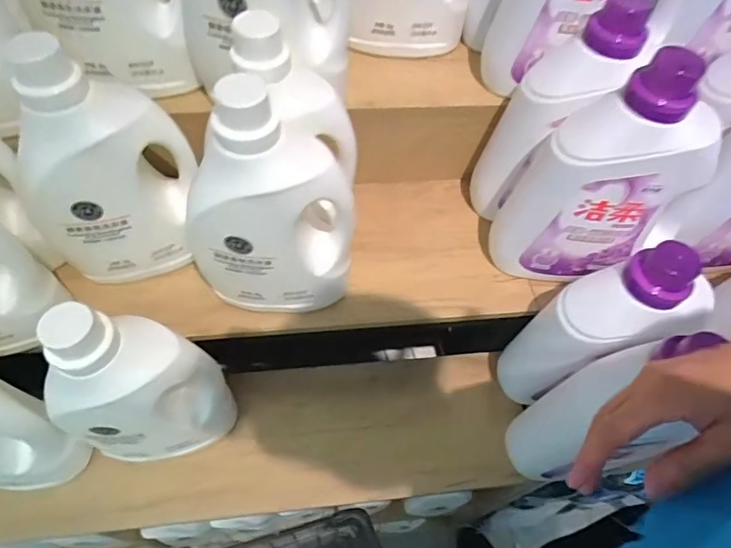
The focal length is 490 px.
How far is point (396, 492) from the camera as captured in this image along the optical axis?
2.218ft

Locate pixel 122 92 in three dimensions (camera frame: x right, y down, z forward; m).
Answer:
(-0.251, -0.187, 0.504)

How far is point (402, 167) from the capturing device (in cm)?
79.2

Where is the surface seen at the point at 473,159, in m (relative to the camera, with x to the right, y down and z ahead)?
(0.173, -0.184, 0.783)

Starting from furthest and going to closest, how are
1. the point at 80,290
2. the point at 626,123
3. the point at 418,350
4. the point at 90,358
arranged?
1. the point at 418,350
2. the point at 80,290
3. the point at 626,123
4. the point at 90,358

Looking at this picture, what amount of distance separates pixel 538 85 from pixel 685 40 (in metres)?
0.27

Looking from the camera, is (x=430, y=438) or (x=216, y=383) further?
(x=430, y=438)

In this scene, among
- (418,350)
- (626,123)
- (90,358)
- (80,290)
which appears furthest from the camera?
(418,350)

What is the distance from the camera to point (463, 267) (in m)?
0.72

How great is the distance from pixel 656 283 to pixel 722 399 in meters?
0.25

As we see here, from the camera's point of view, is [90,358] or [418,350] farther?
[418,350]

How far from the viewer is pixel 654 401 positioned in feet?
1.04

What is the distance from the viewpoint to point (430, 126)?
2.374ft

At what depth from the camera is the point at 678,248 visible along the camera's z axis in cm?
51.2

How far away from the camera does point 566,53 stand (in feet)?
1.96

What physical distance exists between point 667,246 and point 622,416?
0.28 m

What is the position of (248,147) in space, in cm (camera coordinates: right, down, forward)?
(-10.7, -11.5, 44.6)

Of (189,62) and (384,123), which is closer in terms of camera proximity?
(189,62)

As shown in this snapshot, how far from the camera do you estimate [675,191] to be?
558 millimetres

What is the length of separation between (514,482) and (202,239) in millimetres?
542

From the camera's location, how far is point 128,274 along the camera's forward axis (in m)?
0.65

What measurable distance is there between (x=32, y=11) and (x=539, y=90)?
60.3cm

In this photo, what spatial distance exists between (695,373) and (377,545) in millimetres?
505
